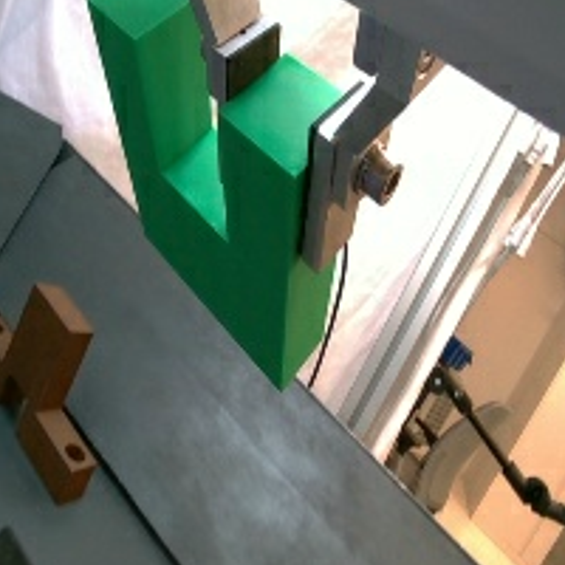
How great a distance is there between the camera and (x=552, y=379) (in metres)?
4.152

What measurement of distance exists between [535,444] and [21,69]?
456.0 centimetres

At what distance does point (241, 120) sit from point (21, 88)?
2.430ft

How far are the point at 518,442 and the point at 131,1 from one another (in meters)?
4.718

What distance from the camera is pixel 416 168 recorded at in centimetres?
57.6

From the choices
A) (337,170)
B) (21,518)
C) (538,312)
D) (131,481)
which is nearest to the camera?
(337,170)

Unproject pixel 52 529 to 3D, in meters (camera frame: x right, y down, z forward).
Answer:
(-0.193, 0.155, 0.353)

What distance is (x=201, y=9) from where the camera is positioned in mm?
120

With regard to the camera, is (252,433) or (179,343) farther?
(179,343)

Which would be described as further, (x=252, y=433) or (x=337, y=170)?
(x=252, y=433)

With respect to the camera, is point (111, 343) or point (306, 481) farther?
point (111, 343)

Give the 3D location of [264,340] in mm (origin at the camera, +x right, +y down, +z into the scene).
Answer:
(-7, 17, 175)

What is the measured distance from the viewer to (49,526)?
0.353 m

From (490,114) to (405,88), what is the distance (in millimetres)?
528

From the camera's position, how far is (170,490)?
1.439 feet

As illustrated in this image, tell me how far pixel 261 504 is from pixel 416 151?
14.81 inches

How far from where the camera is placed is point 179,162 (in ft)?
0.590

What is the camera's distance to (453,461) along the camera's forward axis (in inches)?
85.35

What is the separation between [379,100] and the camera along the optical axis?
0.110 meters

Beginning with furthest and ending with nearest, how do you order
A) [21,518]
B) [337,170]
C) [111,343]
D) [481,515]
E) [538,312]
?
[538,312] → [481,515] → [111,343] → [21,518] → [337,170]

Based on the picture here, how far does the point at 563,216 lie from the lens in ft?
16.519

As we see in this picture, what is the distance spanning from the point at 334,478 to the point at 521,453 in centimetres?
433.3

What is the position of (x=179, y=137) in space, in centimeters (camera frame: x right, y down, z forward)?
(-4.1, -4.4, 17.6)
